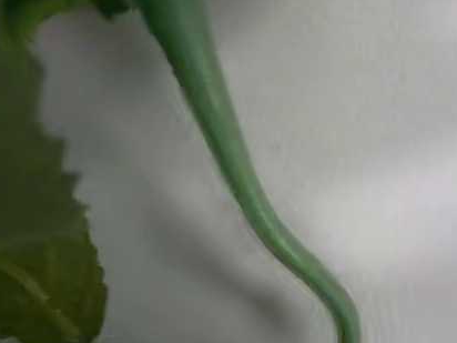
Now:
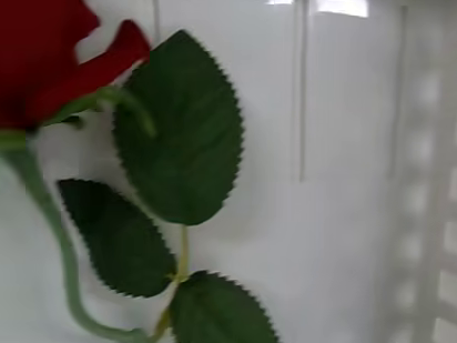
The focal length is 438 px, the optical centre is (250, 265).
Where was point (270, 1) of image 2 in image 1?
out of view
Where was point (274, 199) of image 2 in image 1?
out of view
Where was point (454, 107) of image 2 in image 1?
out of view
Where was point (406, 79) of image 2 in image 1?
out of view
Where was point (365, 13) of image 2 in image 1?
out of view
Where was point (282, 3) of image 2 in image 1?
out of view
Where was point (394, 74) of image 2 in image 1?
out of view
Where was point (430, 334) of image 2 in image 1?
out of view
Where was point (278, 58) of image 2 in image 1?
out of view
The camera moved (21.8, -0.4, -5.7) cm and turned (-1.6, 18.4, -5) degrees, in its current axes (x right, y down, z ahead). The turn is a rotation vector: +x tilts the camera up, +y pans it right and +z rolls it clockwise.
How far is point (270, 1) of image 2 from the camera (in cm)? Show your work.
In image 1: out of view, so can't triangulate
Depth by eye ≈ 17.3 cm
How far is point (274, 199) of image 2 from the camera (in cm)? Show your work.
In image 1: out of view, so can't triangulate
Depth by eye ≈ 19.6 cm
